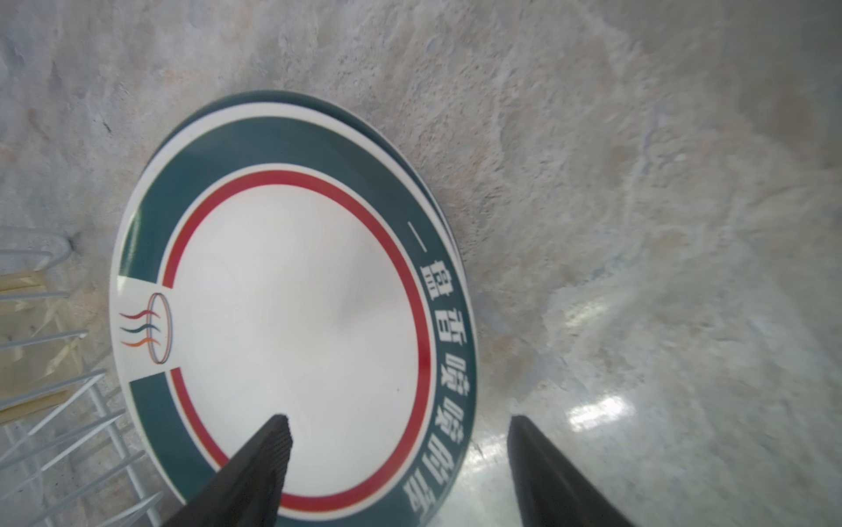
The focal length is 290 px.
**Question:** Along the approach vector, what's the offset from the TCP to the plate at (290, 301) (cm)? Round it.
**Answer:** In the pointing direction, the distance still to close between the jaws and the plate is 5 centimetres.

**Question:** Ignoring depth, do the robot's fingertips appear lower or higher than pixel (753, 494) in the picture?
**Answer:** In the picture, the robot's fingertips appear higher than pixel (753, 494).

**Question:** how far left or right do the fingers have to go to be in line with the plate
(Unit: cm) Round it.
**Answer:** The left-right offset of the plate with respect to the end effector is 5 centimetres left.

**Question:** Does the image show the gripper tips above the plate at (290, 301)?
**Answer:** No.

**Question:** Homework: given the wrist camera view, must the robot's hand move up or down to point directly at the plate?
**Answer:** In the wrist camera frame, the gripper points at the plate by going up.

